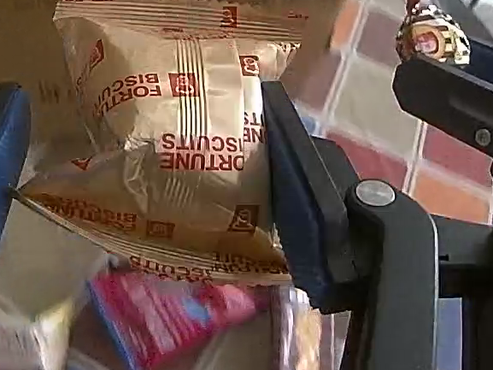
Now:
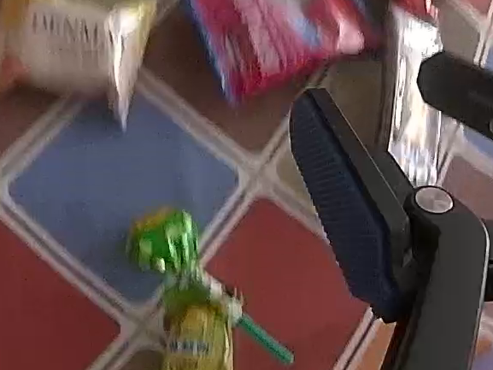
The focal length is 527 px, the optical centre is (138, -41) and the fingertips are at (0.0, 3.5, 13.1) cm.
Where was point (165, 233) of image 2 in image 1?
out of view
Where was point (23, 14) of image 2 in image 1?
out of view
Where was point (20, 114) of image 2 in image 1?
out of view
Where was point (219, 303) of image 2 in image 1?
out of view
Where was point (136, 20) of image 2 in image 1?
[56, 321]
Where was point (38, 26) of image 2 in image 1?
out of view
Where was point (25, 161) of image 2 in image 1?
out of view
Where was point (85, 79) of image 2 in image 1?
[21, 368]
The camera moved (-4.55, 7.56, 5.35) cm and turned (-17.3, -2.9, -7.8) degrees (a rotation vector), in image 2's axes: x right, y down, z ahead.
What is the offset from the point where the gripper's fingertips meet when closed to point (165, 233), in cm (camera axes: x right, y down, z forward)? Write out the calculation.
Match in image 1: out of view, so can't triangulate
Depth by eye ≈ 15.3 cm
Right of the camera ≈ 0.9 cm
Down from the camera ≈ 8.8 cm
Offset = (right, down, depth) - fingertips = (0.9, 8.8, 15.3) - (0.0, 3.5, 13.1) = (0.9, 5.3, 2.2) cm
Between the fingers? no
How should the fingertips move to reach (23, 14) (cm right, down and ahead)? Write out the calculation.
Match in image 1: out of view, so can't triangulate
Depth by eye ≈ 18.8 cm
Right of the camera = (x - centre x) × depth / focal length = (23 - 138) × 18.8 / 527 = -4.1 cm
Down from the camera = (y - centre y) × depth / focal length = (14 - (-41)) × 18.8 / 527 = 2.0 cm
Offset = (right, down, depth) - fingertips = (-4.1, 2.0, 18.8) - (0.0, 3.5, 13.1) = (-4.1, -1.5, 5.7) cm
Between the fingers? no
